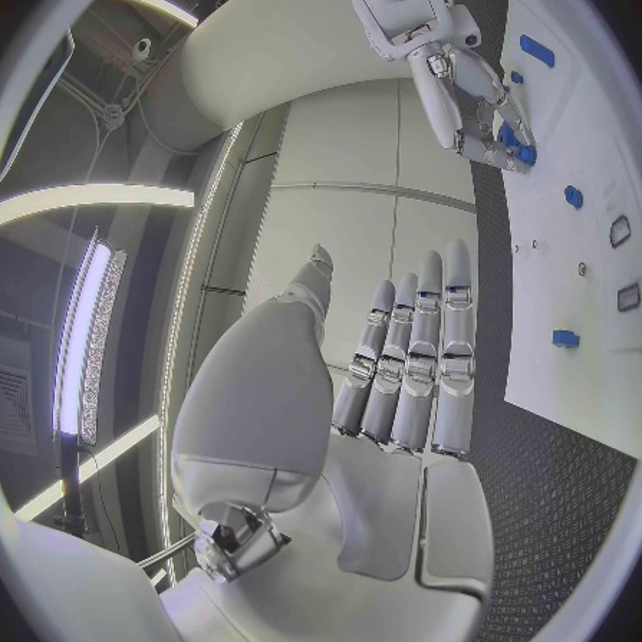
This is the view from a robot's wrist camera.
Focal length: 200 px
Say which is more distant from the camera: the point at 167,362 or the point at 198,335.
The point at 198,335 is further.
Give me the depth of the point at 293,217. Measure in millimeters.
The point at 293,217 sits about 1173 mm away.
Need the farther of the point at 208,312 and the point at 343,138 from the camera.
The point at 208,312.
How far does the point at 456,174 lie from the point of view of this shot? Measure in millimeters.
I'd say 868 mm.
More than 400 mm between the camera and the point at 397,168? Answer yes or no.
yes
